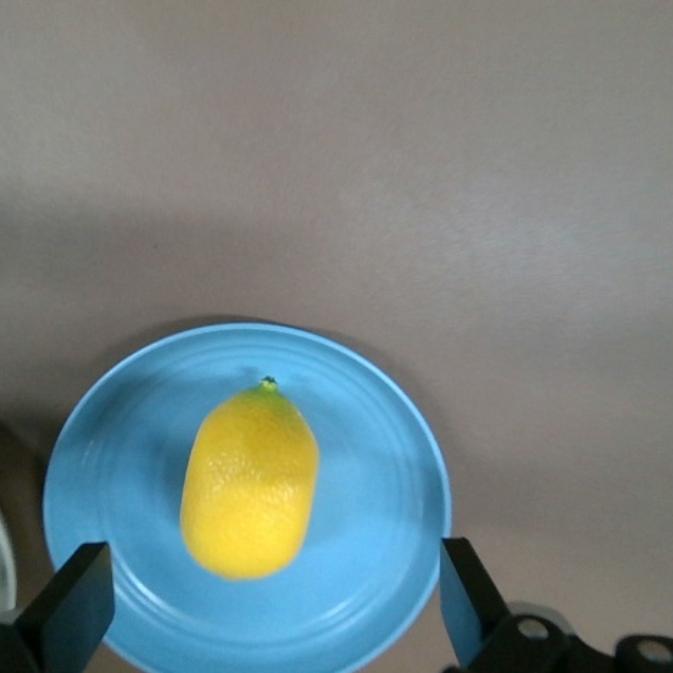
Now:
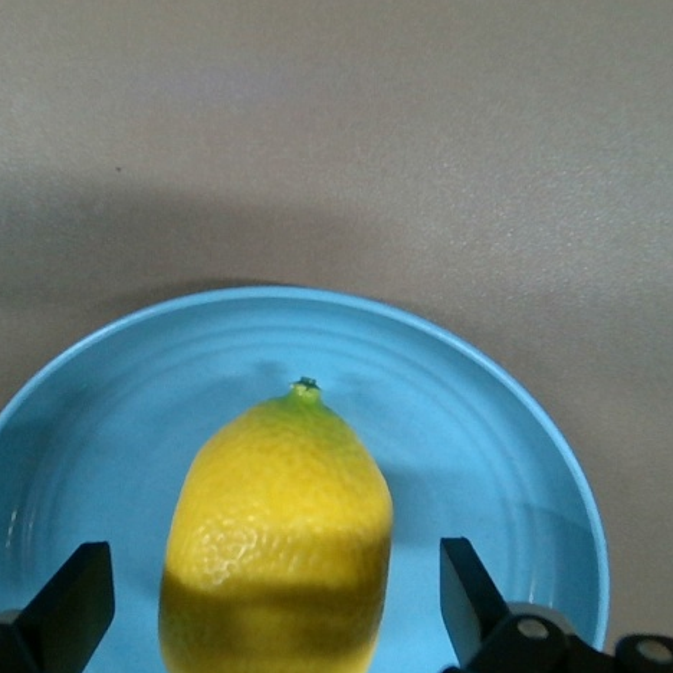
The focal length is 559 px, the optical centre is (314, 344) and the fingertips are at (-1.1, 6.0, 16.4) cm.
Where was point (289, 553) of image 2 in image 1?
[256, 470]
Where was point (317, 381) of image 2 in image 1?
[275, 379]
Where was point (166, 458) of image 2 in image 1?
[184, 419]
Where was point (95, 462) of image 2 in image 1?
[139, 422]
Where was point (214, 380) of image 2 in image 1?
[213, 377]
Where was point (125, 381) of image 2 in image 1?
[158, 376]
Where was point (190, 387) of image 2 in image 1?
[198, 380]
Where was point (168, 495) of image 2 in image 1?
[187, 440]
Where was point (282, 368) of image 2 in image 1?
[255, 370]
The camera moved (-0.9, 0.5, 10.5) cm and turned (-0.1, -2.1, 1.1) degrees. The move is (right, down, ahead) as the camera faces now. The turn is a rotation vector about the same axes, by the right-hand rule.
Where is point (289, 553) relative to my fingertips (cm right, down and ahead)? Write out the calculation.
Match in image 1: (256, 470)
Lens distortion: small
Corrected for the turn = (256, 470) rotated by (0.1, 2.1, -1.1) degrees = (279, 469)
Shift in y = 469 − 553 = -84 px
Pixels from centre = 469 − 344 = 125 px
Depth = (focal length × move down − pixels from centre × move ahead) ÷ shift = (559 × 0.5 − 125 × 10.5) ÷ (-84) = (279.5 − 1312.5) ÷ (-84) = -1033 ÷ (-84) = 12.3 cm
Right of the camera = (x − centre x) × depth ÷ focal length = (289 − 314) × 12.3 ÷ 559 = -0.6 cm
Down from the camera = (y − centre y) × depth ÷ focal length = (553 − 344) × 12.3 ÷ 559 = 4.6 cm
From the fingertips = (right, down, depth) − fingertips = (-0.6, 4.6, 12.3) − (-1.1, 6.0, 16.4) = (0.5, -1.4, -4.1) cm
Between the fingers? maybe
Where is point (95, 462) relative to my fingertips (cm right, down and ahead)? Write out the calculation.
Match in image 1: (139, 422)
Lens distortion: small
Corrected for the turn = (139, 422) rotated by (0.1, 2.1, -1.1) degrees = (163, 423)
Shift in x = 163 − 95 = 68 px
Pixels from centre = 163 − 314 = -151 px
Depth = (focal length × move right − pixels from centre × move ahead) ÷ shift = (559 × (-0.9) − (-151) × 10.5) ÷ 68 = (-503.1 − (-1585.5)) ÷ 68 = 1082.4 ÷ 68 = 15.9 cm
Right of the camera = (x − centre x) × depth ÷ focal length = (95 − 314) × 15.9 ÷ 559 = -6.2 cm
Down from the camera = (y − centre y) × depth ÷ focal length = (462 − 344) × 15.9 ÷ 559 = 3.4 cm
From the fingertips = (right, down, depth) − fingertips = (-6.2, 3.4, 15.9) − (-1.1, 6.0, 16.4) = (-5.1, -2.6, -0.5) cm
Between the fingers? no
